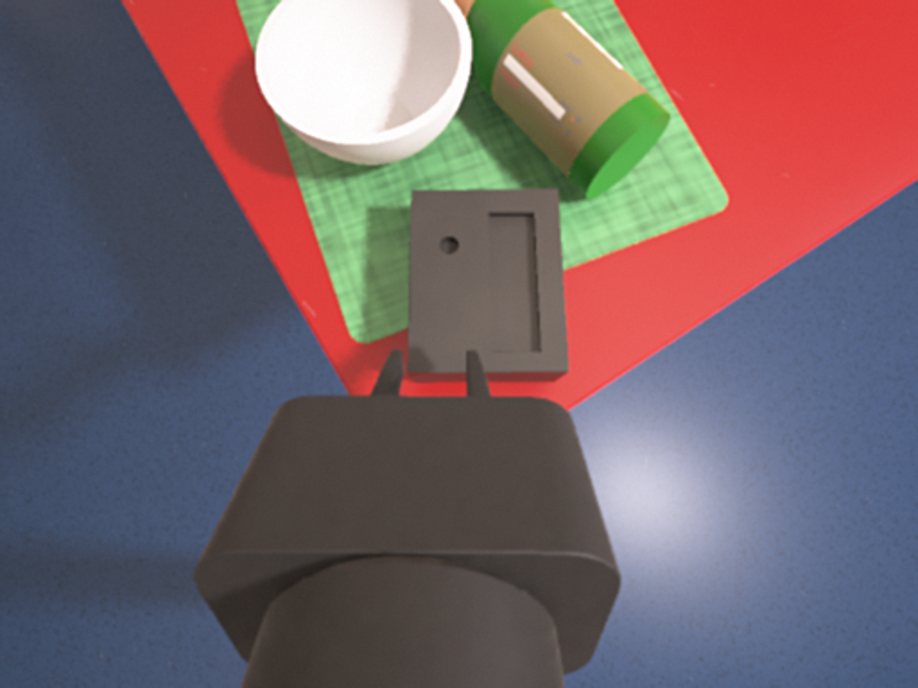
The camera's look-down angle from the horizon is 77°.
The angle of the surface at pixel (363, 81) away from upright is 45°.
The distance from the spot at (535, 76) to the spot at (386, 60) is 4 inches.
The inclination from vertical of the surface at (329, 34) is 26°.
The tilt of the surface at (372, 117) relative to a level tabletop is 0°.
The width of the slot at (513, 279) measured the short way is 1 inch.
